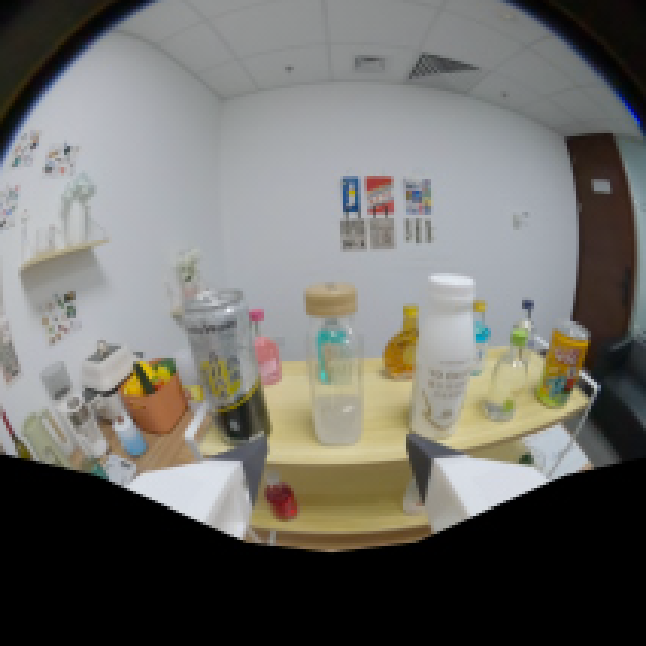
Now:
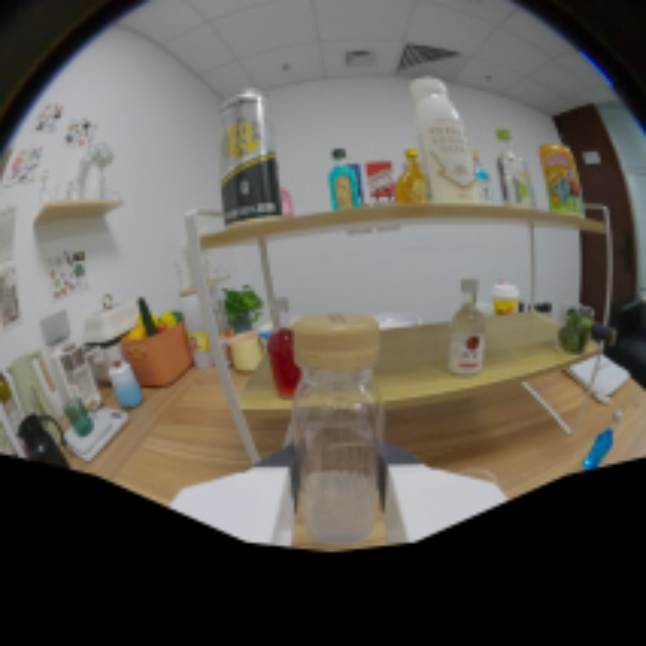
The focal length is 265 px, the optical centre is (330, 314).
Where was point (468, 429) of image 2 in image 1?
hidden
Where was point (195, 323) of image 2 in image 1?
[189, 376]
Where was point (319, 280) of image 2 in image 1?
hidden
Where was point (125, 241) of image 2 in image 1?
[116, 270]
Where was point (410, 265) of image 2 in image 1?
[403, 284]
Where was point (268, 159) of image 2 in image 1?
[250, 395]
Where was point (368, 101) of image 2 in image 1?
[374, 109]
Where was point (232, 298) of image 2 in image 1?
hidden
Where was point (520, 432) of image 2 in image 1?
hidden
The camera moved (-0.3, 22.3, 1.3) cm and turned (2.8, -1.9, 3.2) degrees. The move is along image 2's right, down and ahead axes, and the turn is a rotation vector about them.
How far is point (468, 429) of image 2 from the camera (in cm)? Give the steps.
Match in image 1: hidden, so can't triangulate
Estimated depth: about 36.3 cm
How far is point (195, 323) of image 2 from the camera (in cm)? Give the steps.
Match in image 1: (189, 376)
Lens distortion: too large to triangulate
Estimated depth: about 68.6 cm
